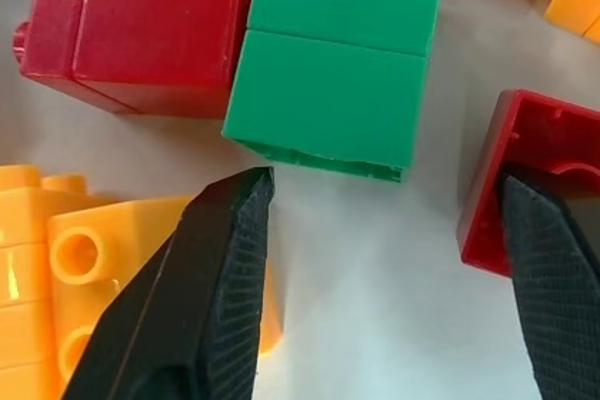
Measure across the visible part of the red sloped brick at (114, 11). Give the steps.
Real span ≈ 3.7 cm
Edge pixels: (36, 5), (245, 21)
Span in the image = √((245 − 36)² + (21 − 5)²) = 210 px
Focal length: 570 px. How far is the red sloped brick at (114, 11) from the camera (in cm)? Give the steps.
Distance from the camera = focal length × real span ÷ span in the image = 570 × 3.7 ÷ 210 = 10.0 cm
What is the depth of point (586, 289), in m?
0.07
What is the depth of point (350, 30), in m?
0.09
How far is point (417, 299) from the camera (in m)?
0.11
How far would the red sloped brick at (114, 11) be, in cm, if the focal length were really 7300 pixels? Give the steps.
Distance from the camera = focal length × real span ÷ span in the image = 7300 × 3.7 ÷ 210 = 128.6 cm
